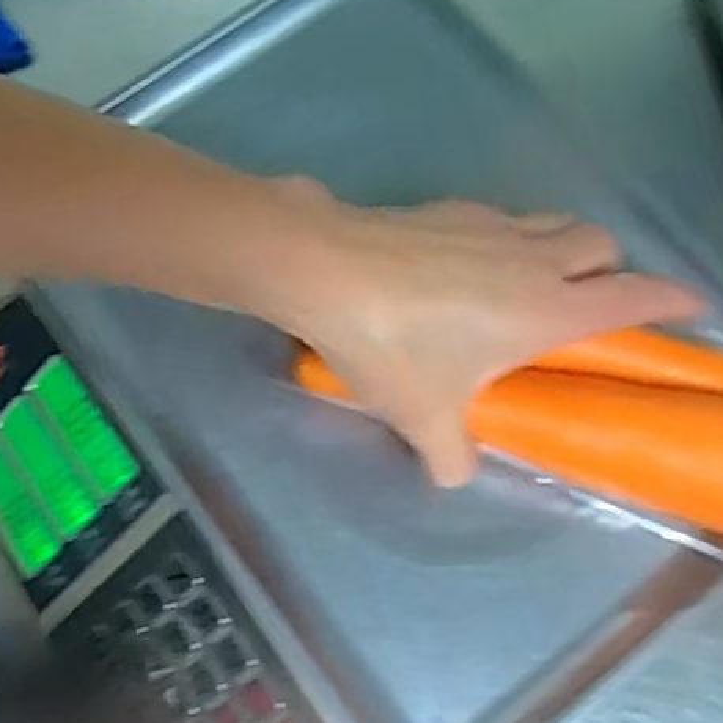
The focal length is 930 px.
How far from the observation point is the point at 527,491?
38.8 cm

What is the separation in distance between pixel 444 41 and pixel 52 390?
0.253 meters

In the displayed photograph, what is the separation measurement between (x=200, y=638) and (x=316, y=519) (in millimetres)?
76

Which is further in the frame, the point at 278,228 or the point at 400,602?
the point at 400,602

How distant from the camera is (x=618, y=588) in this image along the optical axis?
14.66 inches

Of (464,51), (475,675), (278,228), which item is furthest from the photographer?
(464,51)

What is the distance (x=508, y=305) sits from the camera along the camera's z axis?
0.326m

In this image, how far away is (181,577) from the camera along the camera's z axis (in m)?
0.409

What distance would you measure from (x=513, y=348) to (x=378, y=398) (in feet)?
0.168

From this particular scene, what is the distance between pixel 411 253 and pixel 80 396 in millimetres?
199

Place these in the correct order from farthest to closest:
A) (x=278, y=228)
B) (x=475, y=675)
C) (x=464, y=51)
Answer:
(x=464, y=51)
(x=475, y=675)
(x=278, y=228)

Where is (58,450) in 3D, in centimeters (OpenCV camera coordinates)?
(-14.7, 4.3, 44.4)

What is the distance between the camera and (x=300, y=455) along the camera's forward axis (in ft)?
1.304

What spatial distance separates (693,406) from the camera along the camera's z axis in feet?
1.177

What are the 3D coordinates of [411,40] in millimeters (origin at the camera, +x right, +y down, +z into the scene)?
(24, -156, 446)

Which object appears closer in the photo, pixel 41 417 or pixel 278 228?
pixel 278 228

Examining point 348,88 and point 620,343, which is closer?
point 620,343

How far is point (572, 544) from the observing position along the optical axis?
378 mm

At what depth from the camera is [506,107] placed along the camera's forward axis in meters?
0.453

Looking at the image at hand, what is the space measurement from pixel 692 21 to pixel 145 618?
0.512 metres

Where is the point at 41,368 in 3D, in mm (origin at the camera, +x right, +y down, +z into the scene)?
(-154, 3, 439)

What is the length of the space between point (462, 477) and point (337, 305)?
0.277 feet

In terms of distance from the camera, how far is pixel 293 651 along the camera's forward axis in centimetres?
38.7
